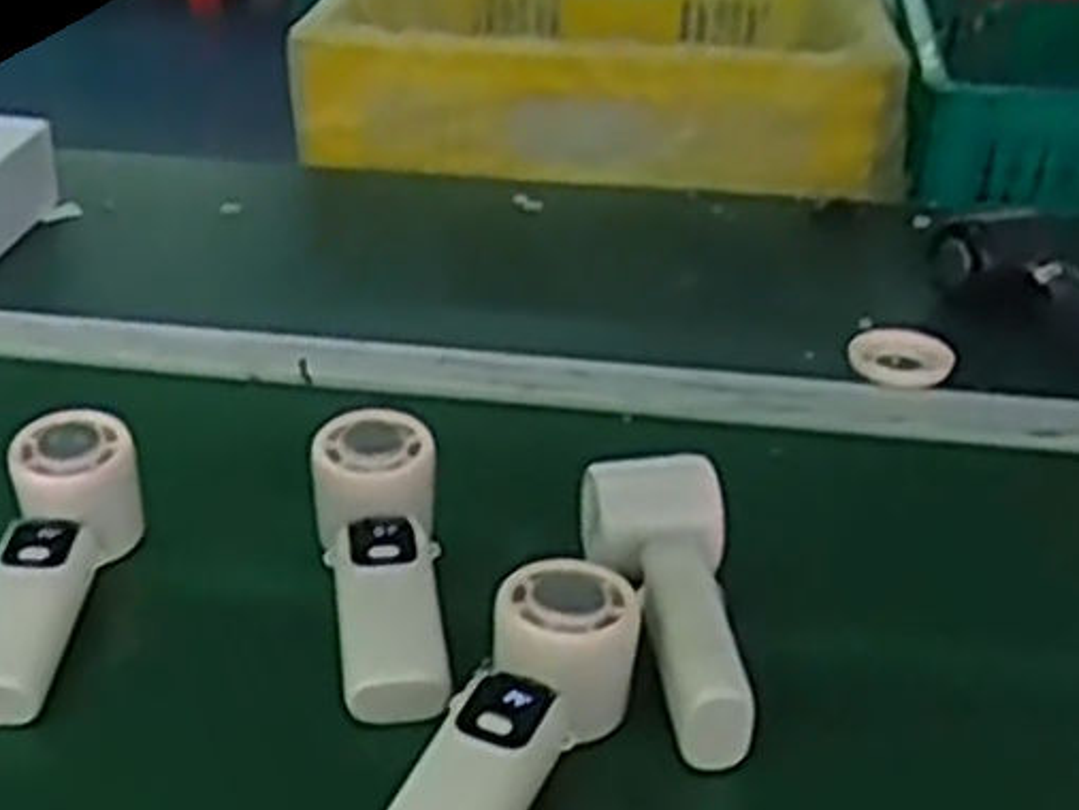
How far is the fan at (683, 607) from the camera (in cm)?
60.6
